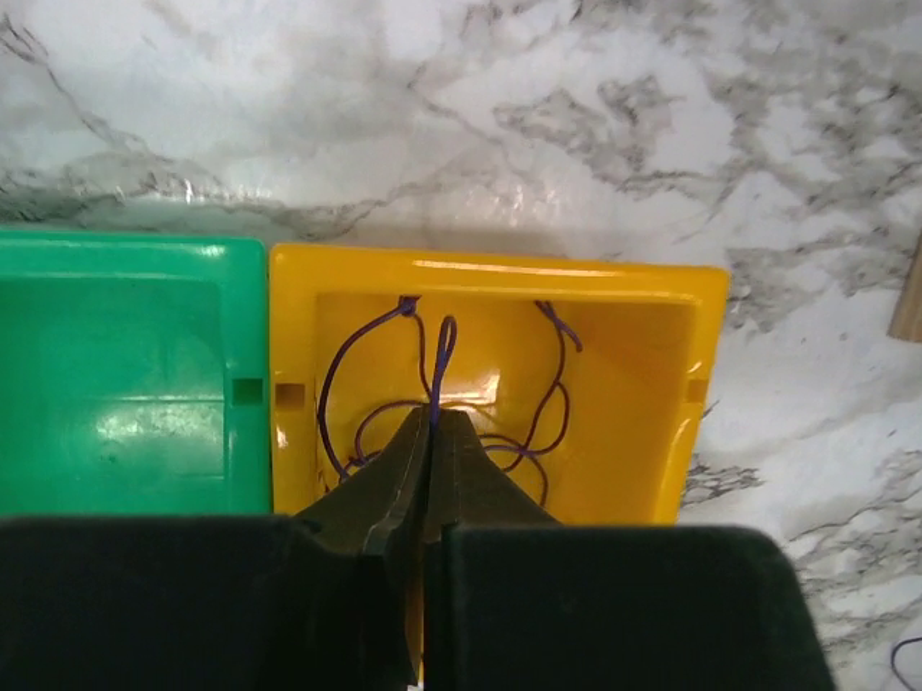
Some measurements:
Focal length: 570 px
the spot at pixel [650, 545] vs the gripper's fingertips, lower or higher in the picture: lower
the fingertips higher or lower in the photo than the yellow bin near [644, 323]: lower
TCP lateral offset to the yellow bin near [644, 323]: right 6.2 cm
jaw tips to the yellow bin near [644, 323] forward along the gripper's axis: 3.7 cm
